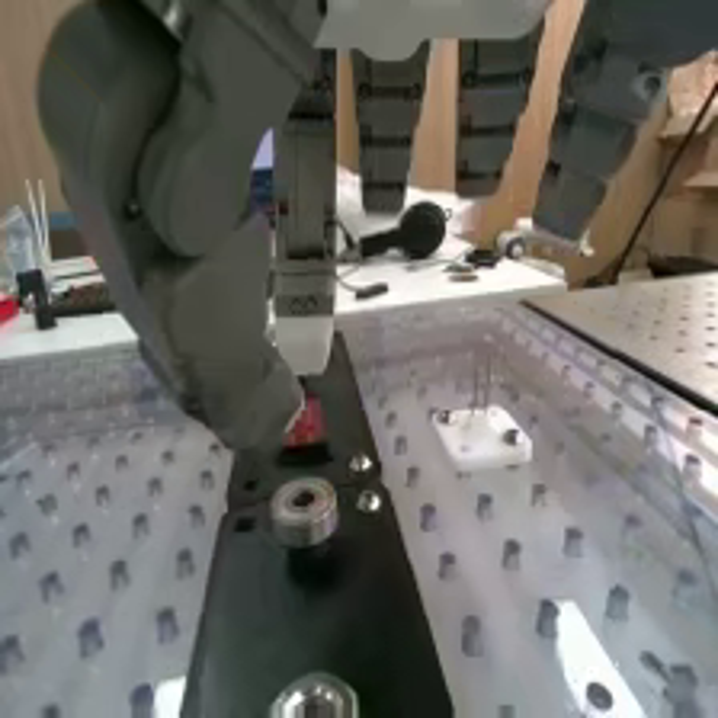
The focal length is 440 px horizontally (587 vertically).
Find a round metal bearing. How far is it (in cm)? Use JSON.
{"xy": [306, 511], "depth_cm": 14.7}
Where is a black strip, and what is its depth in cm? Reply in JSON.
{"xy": [376, 617], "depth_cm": 13.2}
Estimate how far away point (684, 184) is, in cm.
252.4
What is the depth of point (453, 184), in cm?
247.7
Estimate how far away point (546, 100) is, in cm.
253.4
